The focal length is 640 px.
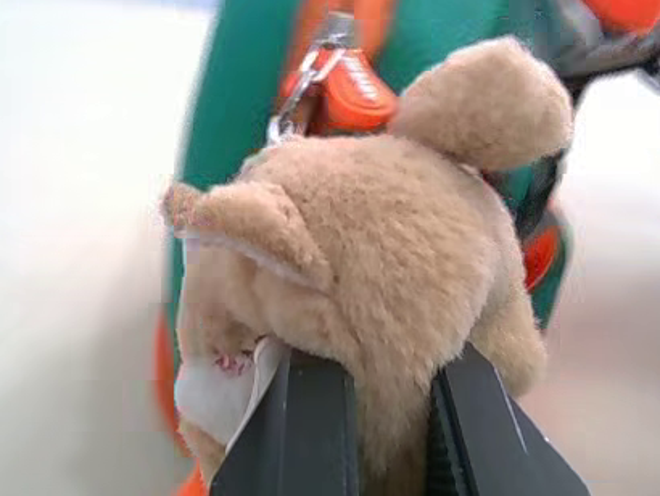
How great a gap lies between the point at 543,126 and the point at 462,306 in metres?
0.038

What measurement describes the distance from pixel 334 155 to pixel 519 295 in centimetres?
3.9

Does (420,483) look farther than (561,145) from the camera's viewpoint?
No

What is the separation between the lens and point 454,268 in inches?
3.34

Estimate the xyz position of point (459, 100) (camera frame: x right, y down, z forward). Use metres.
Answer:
(0.020, -0.023, 0.102)

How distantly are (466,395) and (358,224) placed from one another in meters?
0.027

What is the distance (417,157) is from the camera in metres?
0.099

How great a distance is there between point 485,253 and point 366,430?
31 mm

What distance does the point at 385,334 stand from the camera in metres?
0.079

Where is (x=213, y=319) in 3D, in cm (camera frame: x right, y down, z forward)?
(-1.8, 1.1, 10.0)

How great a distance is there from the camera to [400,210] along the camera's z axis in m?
0.089

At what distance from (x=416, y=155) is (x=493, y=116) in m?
0.014

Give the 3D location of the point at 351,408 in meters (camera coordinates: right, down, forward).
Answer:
(0.002, 0.018, 0.072)

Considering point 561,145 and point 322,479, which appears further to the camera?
point 561,145

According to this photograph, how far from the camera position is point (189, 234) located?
90mm

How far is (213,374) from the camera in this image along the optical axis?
0.354ft

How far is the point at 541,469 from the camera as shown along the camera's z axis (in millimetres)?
64

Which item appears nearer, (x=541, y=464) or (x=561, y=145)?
(x=541, y=464)

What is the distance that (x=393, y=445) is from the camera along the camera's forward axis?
0.076 meters

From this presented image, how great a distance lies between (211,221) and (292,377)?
2.5cm

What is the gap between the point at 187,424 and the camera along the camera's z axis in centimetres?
12.5
